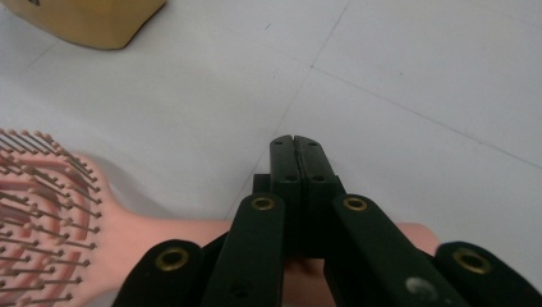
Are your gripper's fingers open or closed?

Closed, or very nearly so

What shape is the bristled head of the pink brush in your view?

Rounded, like an oval

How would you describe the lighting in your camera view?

Somewhat dim and soft

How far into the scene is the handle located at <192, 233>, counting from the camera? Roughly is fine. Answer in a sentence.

From the viewpoint of this photo, the handle located at <192, 233> is 9 centimetres away.

